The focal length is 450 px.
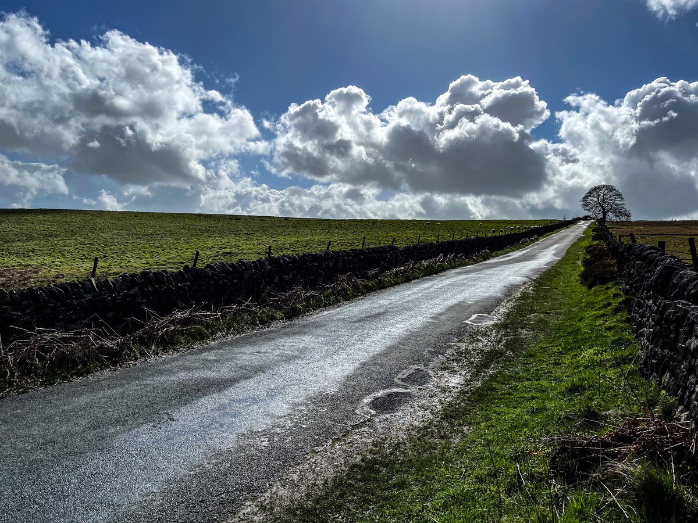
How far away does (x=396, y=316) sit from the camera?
501 inches

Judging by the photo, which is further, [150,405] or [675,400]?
[150,405]

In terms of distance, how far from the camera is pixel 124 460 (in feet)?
16.1

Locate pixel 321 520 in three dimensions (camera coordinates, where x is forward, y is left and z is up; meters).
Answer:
(4.00, 0.24, -2.33)

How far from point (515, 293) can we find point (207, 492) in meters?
14.4

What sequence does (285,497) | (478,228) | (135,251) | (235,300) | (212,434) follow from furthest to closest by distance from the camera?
(478,228) > (135,251) > (235,300) > (212,434) > (285,497)

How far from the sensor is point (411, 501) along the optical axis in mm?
4230

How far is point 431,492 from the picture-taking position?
14.2 ft

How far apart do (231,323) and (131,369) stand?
135 inches

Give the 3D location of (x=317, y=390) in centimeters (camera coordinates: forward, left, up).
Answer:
(711, 50, -205)

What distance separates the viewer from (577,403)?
5.87 m

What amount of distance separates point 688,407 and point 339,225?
71.2 metres

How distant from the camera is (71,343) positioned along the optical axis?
331 inches

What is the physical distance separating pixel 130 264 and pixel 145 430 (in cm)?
2695

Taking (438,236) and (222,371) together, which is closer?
(222,371)

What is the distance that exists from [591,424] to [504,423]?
1.03 m

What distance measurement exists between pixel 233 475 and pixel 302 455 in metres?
0.79

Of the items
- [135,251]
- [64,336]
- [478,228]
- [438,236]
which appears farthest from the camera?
[478,228]

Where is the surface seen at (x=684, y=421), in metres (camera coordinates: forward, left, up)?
(4.20, -3.16, -1.50)

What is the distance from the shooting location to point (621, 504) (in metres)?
3.49

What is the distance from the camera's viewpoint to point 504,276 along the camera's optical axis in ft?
71.1

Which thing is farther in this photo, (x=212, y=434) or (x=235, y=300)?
(x=235, y=300)

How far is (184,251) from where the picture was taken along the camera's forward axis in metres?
37.4
